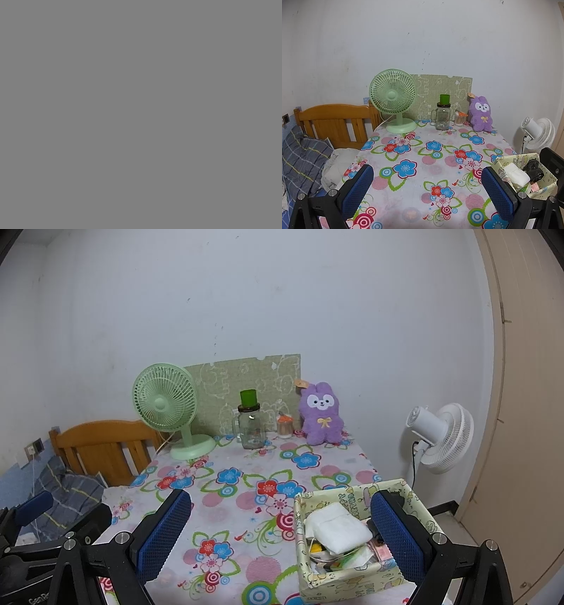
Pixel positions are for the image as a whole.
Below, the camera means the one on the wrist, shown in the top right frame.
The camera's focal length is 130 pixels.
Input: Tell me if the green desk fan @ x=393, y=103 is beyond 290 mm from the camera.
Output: yes
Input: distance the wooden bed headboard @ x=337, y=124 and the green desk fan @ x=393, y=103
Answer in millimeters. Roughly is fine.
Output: Looks like 598 mm.
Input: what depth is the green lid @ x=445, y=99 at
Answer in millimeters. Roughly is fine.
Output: 659 mm from the camera.
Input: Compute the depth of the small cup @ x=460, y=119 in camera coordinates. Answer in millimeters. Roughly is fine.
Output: 744 mm.
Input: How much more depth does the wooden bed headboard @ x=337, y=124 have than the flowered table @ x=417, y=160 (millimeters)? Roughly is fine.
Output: Looks like 367 mm.
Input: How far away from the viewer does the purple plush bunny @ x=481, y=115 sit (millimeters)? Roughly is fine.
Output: It's roughly 683 mm from the lens.
